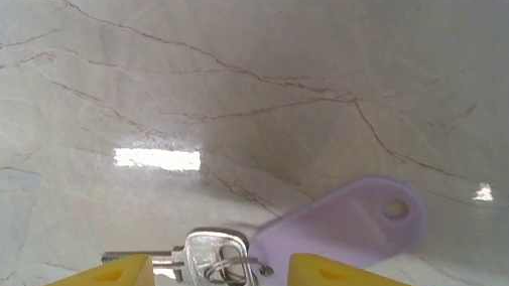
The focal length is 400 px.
<question>What horizontal direction, left or right, takes the lilac key at column 371, row 220 to the tiny key at column 192, row 264 in this picture? Return JSON.</question>
<answer>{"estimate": "left"}</answer>
<question>Determine whether the tiny key at column 192, row 264 is down or up from the lilac key at column 371, row 220 in the image. Return JSON.</question>
<answer>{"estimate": "down"}</answer>
